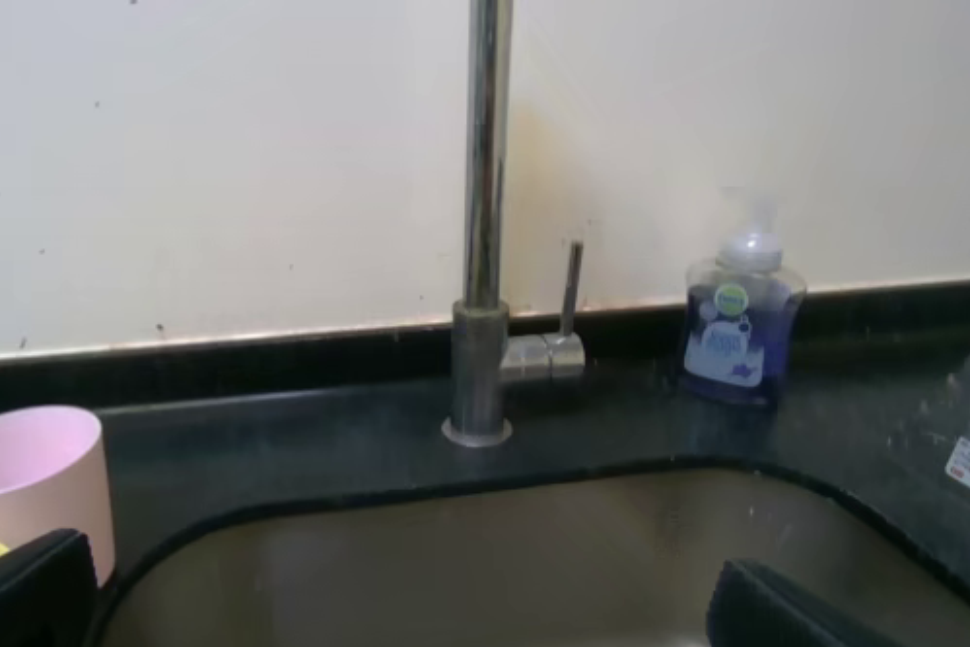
Question: Is the tap located at x=483, y=216 sitting left or right of the fingertips?
Answer: right

Question: how much to nudge the hand left or right for the soap bottle located at x=745, y=321
[mm]
Answer: right by 241 millimeters

Question: Quick check: fingertips to the soap bottle located at x=745, y=321, along the approach axis, how far, in mm?
Answer: approx. 349 millimeters

Question: How far ahead of the fingertips is the tap located at x=483, y=216, measured along the gripper's pointing direction, in mm?
Answer: approx. 292 millimeters

